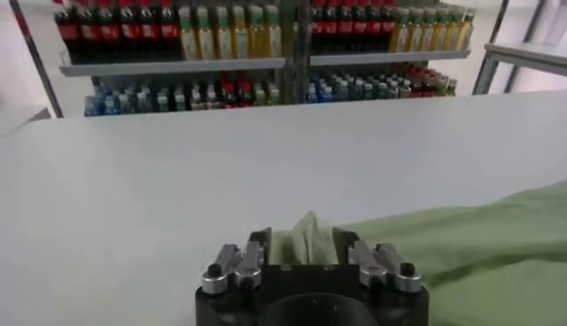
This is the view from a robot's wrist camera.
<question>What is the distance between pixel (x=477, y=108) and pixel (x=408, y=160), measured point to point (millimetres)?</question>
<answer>305</answer>
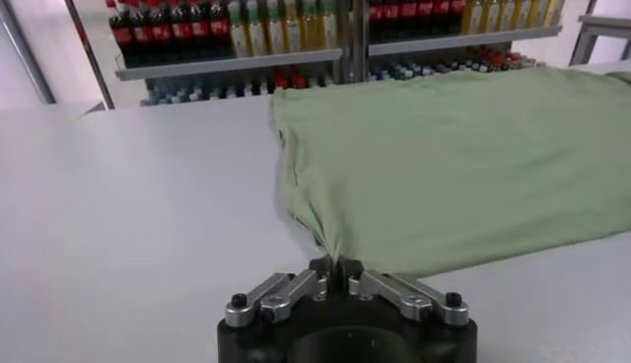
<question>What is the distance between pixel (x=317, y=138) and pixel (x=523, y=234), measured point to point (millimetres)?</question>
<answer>252</answer>
